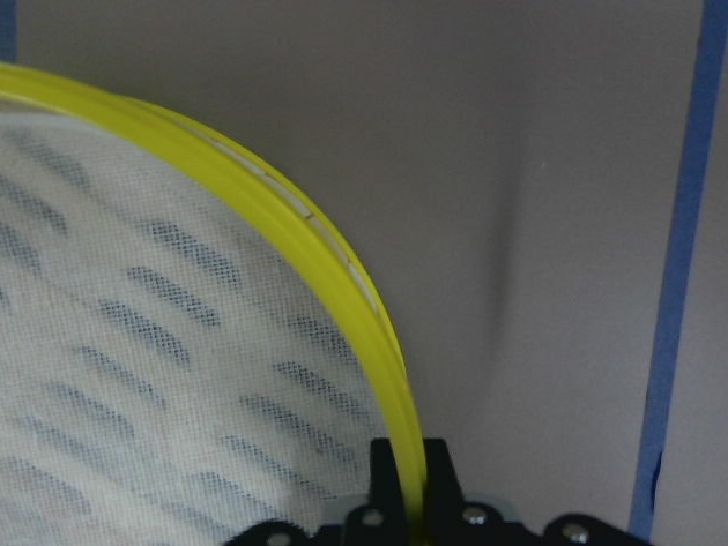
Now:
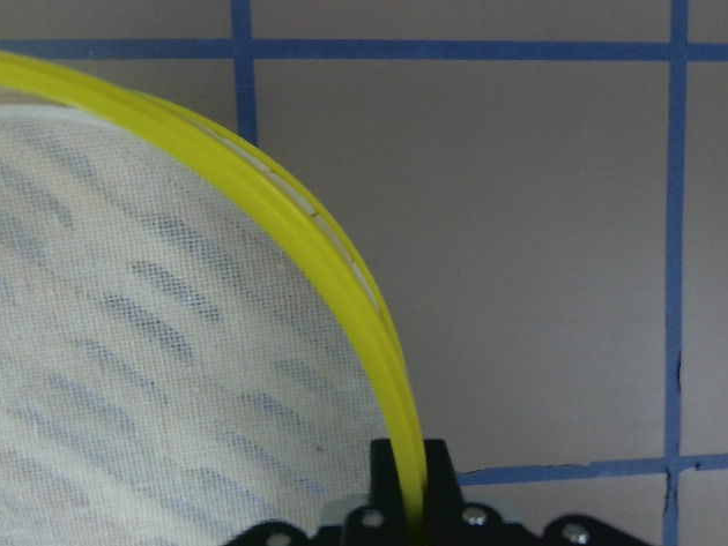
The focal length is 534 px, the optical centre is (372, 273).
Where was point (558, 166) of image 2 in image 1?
[505, 153]
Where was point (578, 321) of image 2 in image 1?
[513, 395]
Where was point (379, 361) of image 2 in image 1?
moved
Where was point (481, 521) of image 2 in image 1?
on the gripper
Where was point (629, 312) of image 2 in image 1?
[592, 388]
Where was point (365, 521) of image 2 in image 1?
on the gripper
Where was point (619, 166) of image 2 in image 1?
[603, 163]
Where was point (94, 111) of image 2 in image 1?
moved
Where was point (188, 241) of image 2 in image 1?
moved
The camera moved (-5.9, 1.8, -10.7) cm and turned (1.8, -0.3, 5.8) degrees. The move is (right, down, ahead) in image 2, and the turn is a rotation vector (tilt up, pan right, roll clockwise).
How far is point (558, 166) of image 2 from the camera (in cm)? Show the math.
Same point in image 1: (505, 153)
Lens distortion: small
Corrected for the turn = (505, 153) rotated by (-1.8, 0.3, -5.8) degrees = (495, 157)
Shift in x = 495 - 558 = -63 px
Pixels from centre = 495 - 372 = 123 px
Depth = (focal length · move right - pixels from centre · move ahead) / shift = (534 · (-5.9) - 123 · (-10.7)) / (-63) = (-3150.6 - (-1316.1)) / (-63) = -1834.5 / (-63) = 29.1 cm
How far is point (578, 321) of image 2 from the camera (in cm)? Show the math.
Same point in image 1: (513, 395)
Lens distortion: small
Corrected for the turn = (513, 395) rotated by (-1.8, 0.3, -5.8) degrees = (530, 398)
Shift in y = 398 - 321 = 77 px
Pixels from centre = 398 - 273 = 125 px
Depth = (focal length · move down - pixels from centre · move ahead) / shift = (534 · 1.8 - 125 · (-10.7)) / 77 = (961.2 - (-1337.5)) / 77 = 2298.7 / 77 = 29.9 cm
